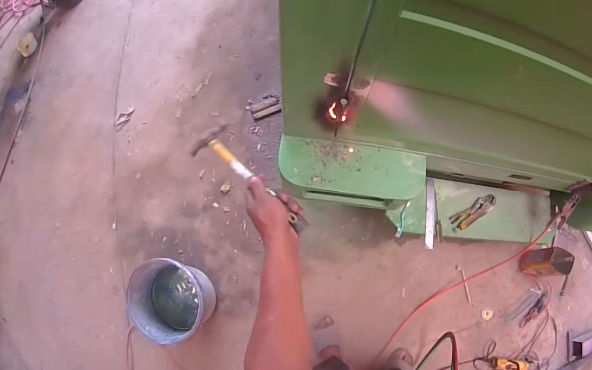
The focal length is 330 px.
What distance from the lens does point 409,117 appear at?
67.1 cm

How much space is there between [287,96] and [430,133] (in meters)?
0.337

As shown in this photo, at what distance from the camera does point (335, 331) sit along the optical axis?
131.3 centimetres

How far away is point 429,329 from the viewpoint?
1.292 m

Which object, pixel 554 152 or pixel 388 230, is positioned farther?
pixel 388 230

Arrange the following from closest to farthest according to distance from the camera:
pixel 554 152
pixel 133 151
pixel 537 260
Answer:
pixel 554 152 → pixel 537 260 → pixel 133 151

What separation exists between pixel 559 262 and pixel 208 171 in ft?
5.534

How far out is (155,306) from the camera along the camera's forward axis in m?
1.231

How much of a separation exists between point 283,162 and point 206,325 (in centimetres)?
87.3

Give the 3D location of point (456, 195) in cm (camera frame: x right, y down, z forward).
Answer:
(56.4, 3.8, 107.2)

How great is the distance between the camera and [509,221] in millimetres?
1030

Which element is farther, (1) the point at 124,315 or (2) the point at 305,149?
(1) the point at 124,315

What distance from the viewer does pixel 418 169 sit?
83.3 cm

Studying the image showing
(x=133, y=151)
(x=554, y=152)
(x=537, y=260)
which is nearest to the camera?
(x=554, y=152)

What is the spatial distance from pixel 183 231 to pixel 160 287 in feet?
0.927

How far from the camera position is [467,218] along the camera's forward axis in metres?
1.054

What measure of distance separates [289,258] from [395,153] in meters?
0.484

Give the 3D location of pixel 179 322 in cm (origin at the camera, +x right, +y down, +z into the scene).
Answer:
(-50.9, 56.5, 124.5)

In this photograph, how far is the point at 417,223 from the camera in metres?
1.064

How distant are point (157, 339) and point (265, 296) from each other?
829 mm

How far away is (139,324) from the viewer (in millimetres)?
1050

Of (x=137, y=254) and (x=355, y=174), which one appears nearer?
(x=355, y=174)

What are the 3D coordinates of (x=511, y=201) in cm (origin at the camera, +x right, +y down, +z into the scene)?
(80.1, 6.4, 105.3)
